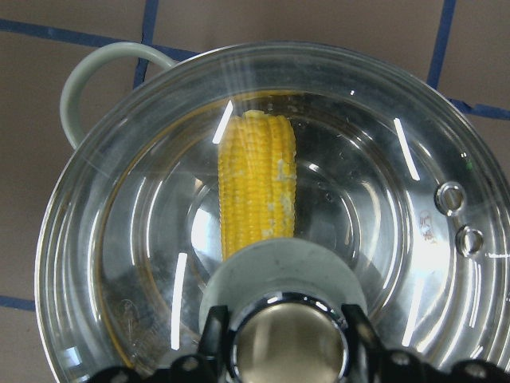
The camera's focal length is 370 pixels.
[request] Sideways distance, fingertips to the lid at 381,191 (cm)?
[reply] From here, 7.5cm to the right.
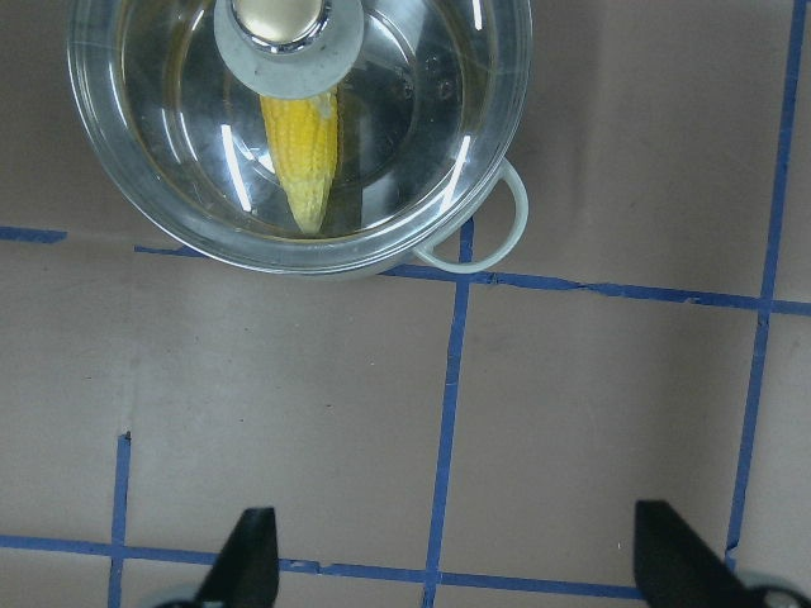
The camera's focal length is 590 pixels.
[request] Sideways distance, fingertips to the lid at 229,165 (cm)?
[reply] From here, 13.2cm to the left.
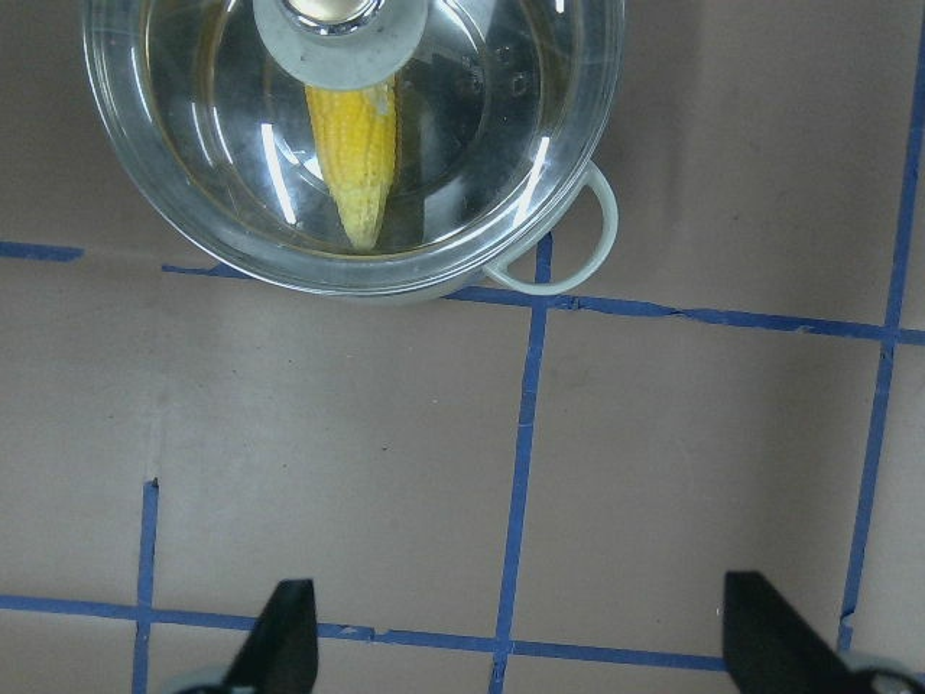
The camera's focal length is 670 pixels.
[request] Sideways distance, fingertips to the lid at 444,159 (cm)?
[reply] From here, 2.5cm to the left.
